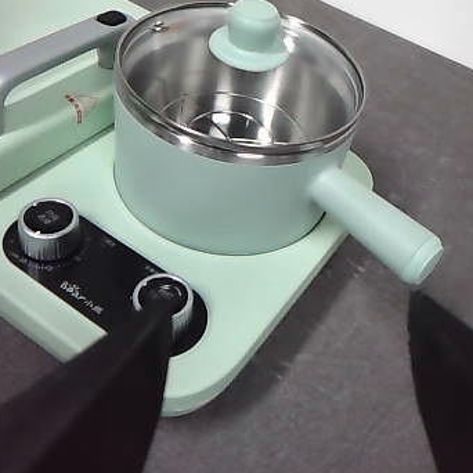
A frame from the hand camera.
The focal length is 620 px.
Input: Tell me: which way should the gripper move sideways to line up with the lid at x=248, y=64, left or right?
a. left b. right
Output: a
Input: Which side of the frame must the chrome handle be shifted toward so it is in line with the gripper?
a. right b. left
Output: a
